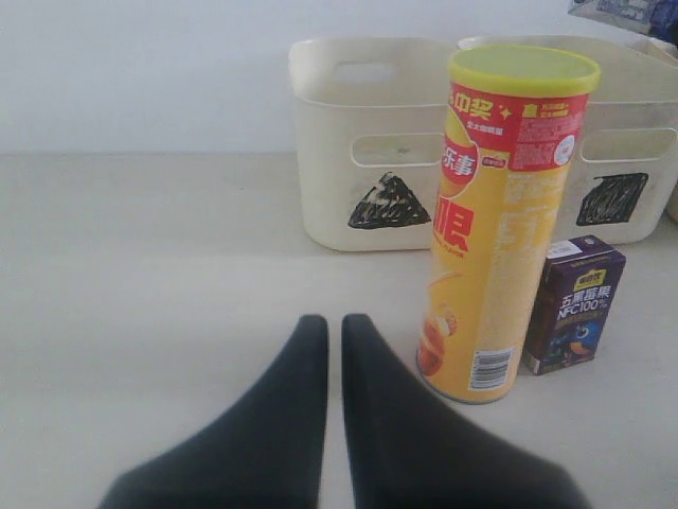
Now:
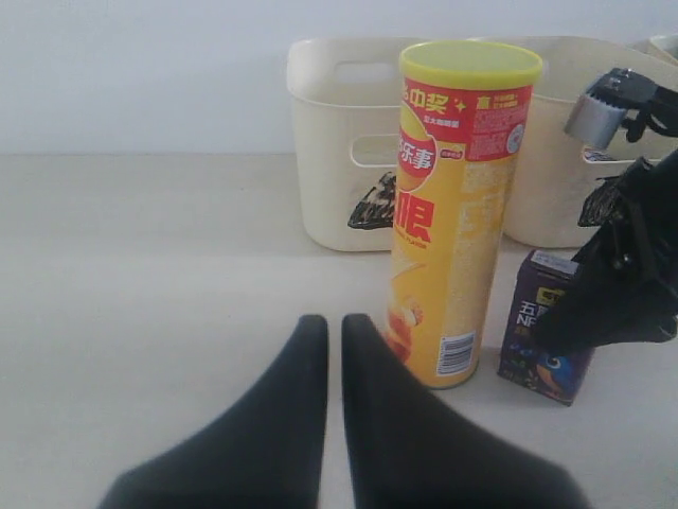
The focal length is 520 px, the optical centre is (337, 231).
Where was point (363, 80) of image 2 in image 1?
[363, 80]
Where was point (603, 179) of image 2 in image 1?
[601, 178]
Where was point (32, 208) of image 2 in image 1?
[32, 208]
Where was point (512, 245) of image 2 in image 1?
hidden
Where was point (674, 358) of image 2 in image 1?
[673, 358]
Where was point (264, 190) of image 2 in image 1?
[264, 190]
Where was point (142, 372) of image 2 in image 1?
[143, 372]
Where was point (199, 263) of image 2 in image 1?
[200, 263]
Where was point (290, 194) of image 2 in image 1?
[290, 194]
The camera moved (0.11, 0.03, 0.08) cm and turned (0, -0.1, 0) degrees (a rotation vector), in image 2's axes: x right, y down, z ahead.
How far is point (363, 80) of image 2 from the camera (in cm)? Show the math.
Match in image 1: (363, 80)
Lens distortion: small
Without the rotation = (363, 80) rotated by (0, 0.1, 0) degrees = (364, 80)
Disparity in x = 364 − 363 = 1 px, too small to triangulate
Depth by eye ≈ 62.6 cm
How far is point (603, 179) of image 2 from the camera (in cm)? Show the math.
Match in image 1: (601, 178)
Lens distortion: small
Without the rotation = (601, 178) rotated by (0, 0.1, 0) degrees = (602, 178)
Disparity in x = 602 − 603 = -1 px, too small to triangulate
Depth by eye ≈ 43.7 cm
